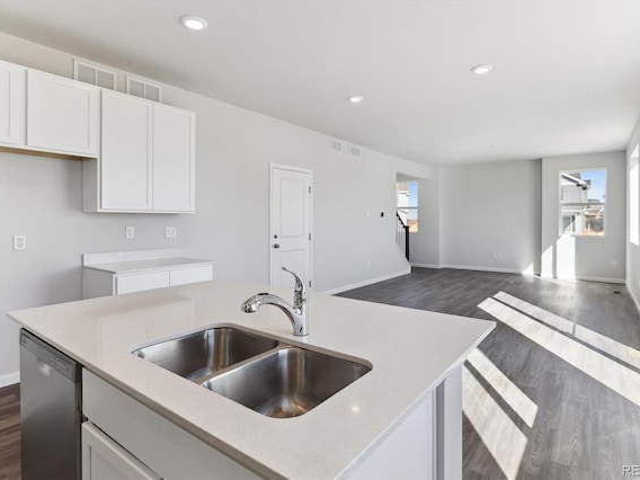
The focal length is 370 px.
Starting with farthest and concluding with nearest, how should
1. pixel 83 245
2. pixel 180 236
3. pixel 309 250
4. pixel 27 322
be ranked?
pixel 309 250 → pixel 180 236 → pixel 83 245 → pixel 27 322

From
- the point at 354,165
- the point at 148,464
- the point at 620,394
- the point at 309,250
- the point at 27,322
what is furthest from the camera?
the point at 354,165

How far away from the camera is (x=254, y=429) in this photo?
757mm

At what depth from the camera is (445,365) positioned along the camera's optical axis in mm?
1063

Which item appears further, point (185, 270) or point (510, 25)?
point (185, 270)

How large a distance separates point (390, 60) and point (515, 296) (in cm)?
453

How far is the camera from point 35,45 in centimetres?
303

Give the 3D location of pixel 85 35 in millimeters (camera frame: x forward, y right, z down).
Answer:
(2886, -1757, -1534)

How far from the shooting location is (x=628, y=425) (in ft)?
7.29

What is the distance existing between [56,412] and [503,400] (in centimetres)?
257

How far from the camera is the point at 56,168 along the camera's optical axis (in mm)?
3174

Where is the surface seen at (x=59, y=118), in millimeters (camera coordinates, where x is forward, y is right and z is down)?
(2880, -1942, -905)

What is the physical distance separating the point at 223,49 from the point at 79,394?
276 cm

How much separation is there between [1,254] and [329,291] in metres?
4.10

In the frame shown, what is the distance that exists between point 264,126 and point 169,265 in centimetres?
237

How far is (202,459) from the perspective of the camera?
794 mm

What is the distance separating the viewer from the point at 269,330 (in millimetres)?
1397

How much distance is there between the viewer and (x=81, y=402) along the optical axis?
122 cm

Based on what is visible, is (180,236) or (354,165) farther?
(354,165)

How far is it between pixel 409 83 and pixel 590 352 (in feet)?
10.3

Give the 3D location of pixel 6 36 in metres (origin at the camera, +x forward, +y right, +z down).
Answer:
(2.89, -2.34, -1.52)

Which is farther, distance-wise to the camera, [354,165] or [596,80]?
[354,165]

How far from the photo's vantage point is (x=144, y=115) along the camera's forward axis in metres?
3.37
